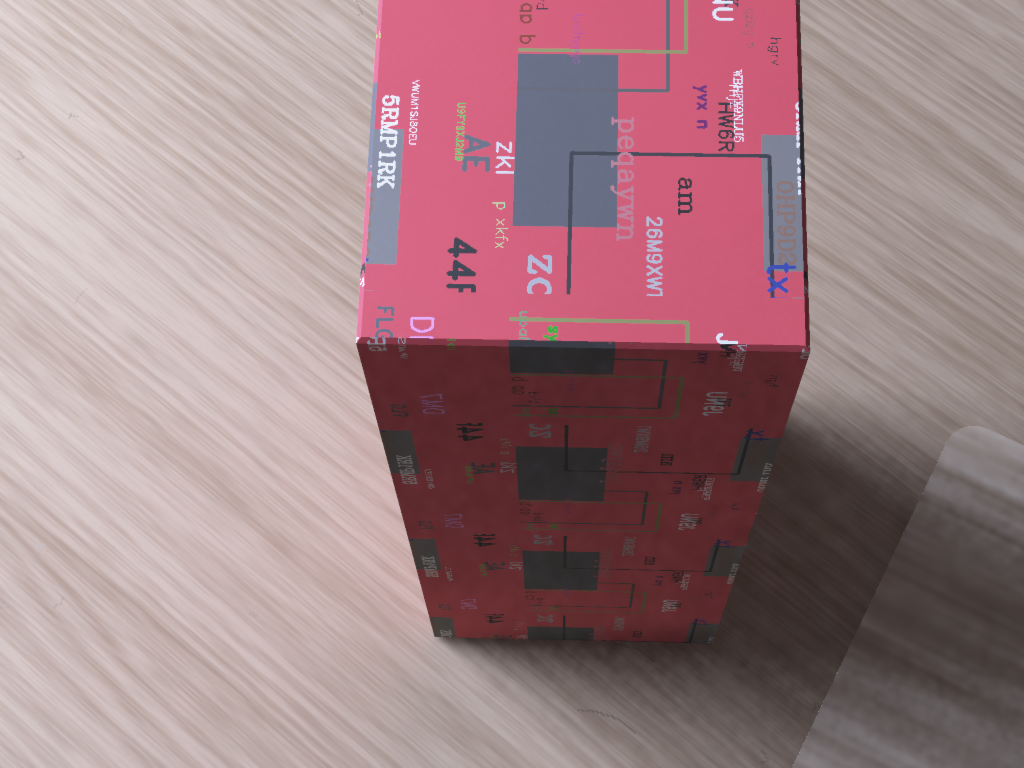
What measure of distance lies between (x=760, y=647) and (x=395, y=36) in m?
0.219

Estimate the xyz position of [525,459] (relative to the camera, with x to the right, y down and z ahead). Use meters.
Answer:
(0.002, 0.014, 0.338)

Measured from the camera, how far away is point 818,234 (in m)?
0.509

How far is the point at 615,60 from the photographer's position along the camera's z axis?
0.304 meters

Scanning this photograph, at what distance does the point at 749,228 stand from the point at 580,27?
4.6 centimetres

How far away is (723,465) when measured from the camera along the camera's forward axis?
13.28 inches

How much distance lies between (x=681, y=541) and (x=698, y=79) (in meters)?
0.116

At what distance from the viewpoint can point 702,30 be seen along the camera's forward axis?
1.004 feet

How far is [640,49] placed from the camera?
1.000 ft

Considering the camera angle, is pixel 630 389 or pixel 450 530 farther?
pixel 450 530

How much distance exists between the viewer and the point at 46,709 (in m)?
0.466

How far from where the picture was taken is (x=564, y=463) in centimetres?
33.9

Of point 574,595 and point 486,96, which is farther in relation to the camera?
point 574,595

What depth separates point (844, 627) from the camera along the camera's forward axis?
469mm

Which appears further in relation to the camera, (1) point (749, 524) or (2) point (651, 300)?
(1) point (749, 524)

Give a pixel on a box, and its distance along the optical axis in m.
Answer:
[583, 302], 0.289 m

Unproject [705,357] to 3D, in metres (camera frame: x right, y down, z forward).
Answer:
(0.030, -0.004, 0.289)

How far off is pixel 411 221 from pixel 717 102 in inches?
2.11
